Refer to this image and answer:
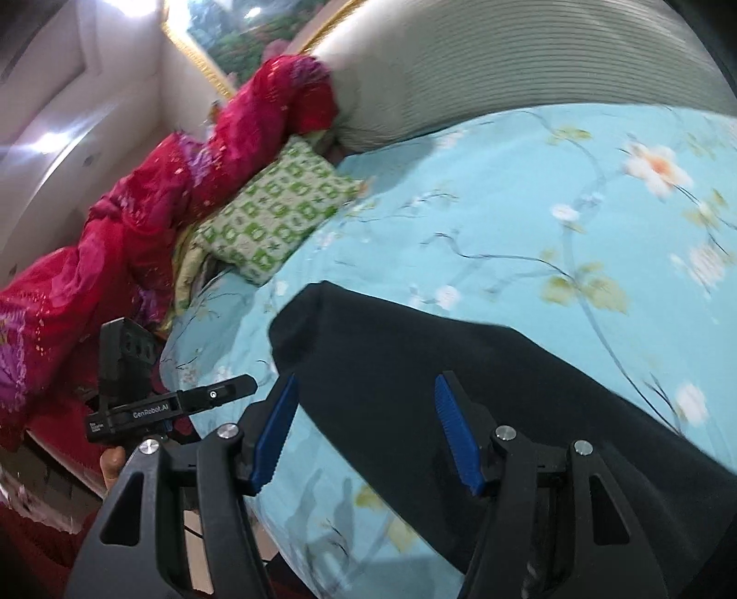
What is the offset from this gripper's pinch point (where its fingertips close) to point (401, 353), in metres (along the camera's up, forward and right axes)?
(-0.006, 0.124, 0.032)

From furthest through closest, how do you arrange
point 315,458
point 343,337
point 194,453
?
1. point 343,337
2. point 315,458
3. point 194,453

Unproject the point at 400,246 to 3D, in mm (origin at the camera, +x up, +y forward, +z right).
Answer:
(83, 393, 50)

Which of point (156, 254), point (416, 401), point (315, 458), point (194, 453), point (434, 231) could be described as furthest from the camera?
point (156, 254)

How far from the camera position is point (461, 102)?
432mm

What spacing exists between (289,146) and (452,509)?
0.76 metres

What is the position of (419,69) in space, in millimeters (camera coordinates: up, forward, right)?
(464, 410, 107)

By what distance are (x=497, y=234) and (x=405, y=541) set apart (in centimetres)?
30.9

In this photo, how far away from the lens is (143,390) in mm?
216

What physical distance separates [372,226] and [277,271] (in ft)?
0.77

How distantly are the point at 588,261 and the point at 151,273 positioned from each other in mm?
732

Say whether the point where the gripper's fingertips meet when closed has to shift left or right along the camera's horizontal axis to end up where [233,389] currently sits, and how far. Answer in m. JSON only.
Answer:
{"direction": "left", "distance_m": 0.116}

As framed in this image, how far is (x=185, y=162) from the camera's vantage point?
0.52 metres

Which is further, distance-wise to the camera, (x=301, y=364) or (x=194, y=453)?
(x=301, y=364)

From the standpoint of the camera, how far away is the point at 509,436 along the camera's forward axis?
0.234 ft

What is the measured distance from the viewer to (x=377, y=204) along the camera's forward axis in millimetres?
516

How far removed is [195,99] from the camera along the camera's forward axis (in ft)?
4.27

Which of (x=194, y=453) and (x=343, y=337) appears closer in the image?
(x=194, y=453)

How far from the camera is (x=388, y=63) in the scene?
0.43 metres

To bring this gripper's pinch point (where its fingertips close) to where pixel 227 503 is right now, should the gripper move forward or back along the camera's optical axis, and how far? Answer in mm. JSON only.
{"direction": "back", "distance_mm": 80}

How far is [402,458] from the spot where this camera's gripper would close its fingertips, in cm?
10.1

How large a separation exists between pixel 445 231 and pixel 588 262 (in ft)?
0.63

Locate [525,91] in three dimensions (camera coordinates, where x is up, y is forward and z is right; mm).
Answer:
(367, 325, 274)

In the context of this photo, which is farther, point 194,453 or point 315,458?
point 315,458

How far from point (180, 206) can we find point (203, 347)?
32.0 cm

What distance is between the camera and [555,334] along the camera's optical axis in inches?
7.34

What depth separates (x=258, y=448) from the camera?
0.07 metres
